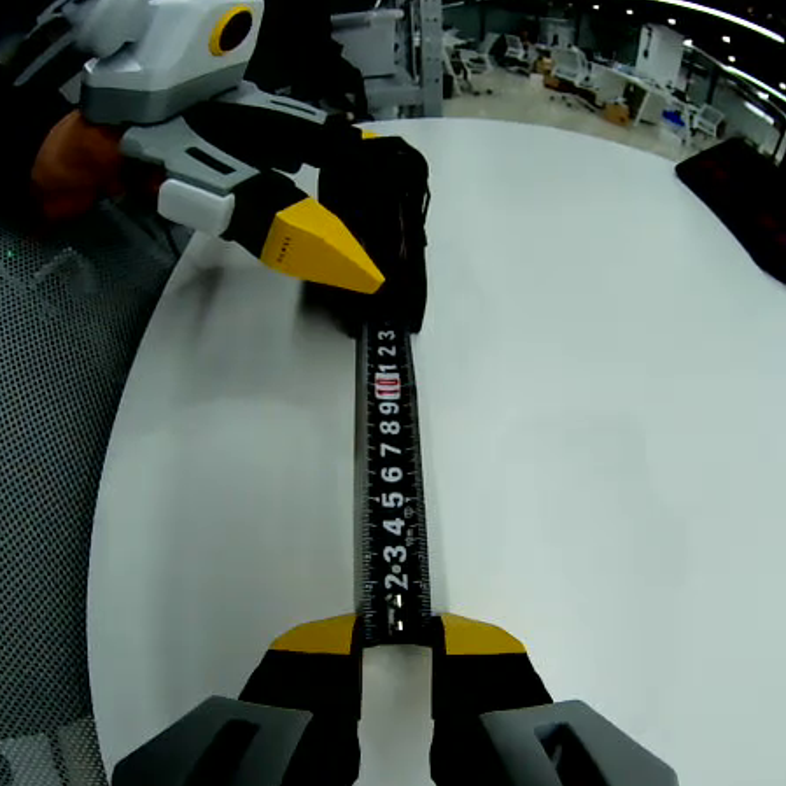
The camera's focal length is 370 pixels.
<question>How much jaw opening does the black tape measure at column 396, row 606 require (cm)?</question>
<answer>Approximately 2.2cm.</answer>
